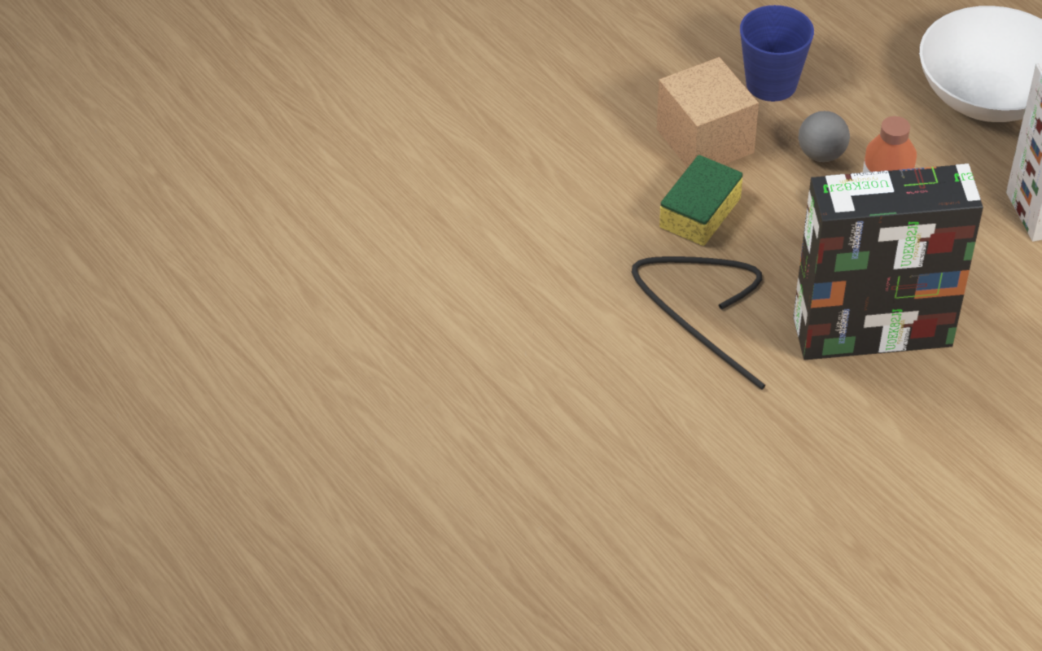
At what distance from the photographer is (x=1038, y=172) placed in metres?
2.20

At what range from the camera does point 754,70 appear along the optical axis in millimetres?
2366

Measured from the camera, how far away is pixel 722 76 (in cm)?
231.4

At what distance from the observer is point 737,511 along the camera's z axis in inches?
79.85

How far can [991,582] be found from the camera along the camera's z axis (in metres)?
1.97

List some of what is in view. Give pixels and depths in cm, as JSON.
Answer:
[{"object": "box", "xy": [707, 113], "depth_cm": 227.6}, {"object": "bowl", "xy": [983, 60], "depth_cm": 242.7}]

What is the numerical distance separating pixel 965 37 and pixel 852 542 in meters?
0.71

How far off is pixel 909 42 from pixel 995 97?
0.13 metres

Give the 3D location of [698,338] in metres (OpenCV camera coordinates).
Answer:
(0.185, 0.014, 2.165)

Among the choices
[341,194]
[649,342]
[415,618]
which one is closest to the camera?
[415,618]

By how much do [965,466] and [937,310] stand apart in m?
0.16

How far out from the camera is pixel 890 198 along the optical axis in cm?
200.6

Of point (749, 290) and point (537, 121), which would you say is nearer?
point (749, 290)

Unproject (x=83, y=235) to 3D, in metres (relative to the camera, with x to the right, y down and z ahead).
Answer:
(-0.478, -0.098, 2.281)

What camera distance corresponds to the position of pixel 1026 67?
7.912ft

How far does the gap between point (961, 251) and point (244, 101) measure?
859 millimetres

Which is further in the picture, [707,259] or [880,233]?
[707,259]

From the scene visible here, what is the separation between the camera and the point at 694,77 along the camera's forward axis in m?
2.31
